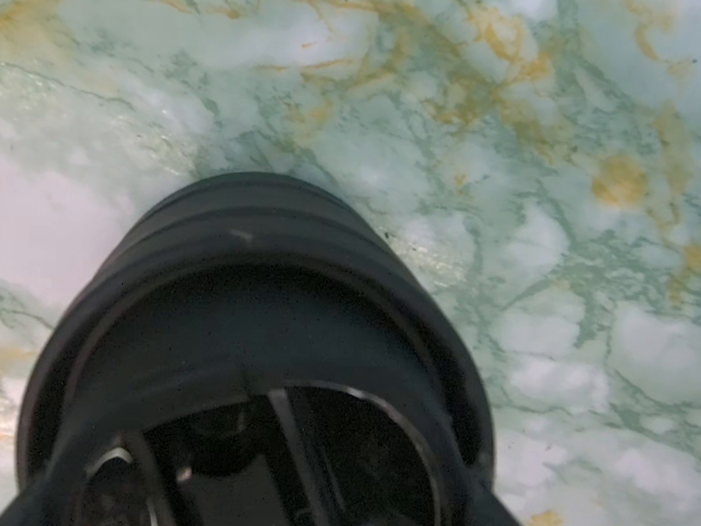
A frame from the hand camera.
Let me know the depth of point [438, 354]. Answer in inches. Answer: I'd say 3.8 inches.
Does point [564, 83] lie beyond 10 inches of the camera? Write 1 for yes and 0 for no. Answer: 0
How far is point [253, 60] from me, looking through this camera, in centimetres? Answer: Approximately 13.2 centimetres.
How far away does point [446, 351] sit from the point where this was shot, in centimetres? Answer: I'd estimate 9.7 centimetres.
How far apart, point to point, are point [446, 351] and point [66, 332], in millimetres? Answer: About 65 millimetres apart.
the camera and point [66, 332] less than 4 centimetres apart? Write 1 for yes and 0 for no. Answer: 0
